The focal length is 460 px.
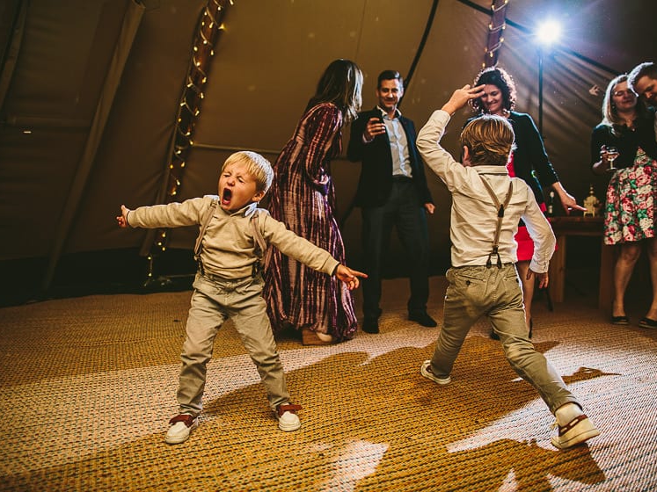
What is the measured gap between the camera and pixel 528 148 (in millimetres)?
2218

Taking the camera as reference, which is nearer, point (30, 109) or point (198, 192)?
point (30, 109)

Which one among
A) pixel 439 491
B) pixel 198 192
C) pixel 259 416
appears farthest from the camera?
pixel 198 192

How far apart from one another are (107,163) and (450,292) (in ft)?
7.34

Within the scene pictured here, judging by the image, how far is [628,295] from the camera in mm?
3472

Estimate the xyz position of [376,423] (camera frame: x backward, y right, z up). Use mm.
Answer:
(-1405, 147, -541)

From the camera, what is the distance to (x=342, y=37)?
2.84m

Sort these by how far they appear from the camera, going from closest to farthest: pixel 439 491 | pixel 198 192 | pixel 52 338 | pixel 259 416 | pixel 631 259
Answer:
1. pixel 439 491
2. pixel 259 416
3. pixel 52 338
4. pixel 631 259
5. pixel 198 192

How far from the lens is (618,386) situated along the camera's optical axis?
5.64 ft

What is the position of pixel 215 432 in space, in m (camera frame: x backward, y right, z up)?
(-1.33, -0.32, -0.54)

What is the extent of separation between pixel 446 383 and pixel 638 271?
3130mm

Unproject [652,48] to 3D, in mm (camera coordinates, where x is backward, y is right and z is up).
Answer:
(-3715, 2617, 1596)

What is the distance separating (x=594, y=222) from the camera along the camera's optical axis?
311 cm

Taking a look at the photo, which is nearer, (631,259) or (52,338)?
(52,338)

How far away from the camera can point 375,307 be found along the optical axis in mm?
2476

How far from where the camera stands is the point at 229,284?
1.40 m

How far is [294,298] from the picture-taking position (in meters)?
2.20

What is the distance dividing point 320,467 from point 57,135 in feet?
7.58

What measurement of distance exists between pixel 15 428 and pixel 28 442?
0.38 ft

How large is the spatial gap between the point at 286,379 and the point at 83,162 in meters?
1.82

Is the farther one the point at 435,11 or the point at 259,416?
the point at 435,11

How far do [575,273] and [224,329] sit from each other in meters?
3.59

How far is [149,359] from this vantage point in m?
1.94
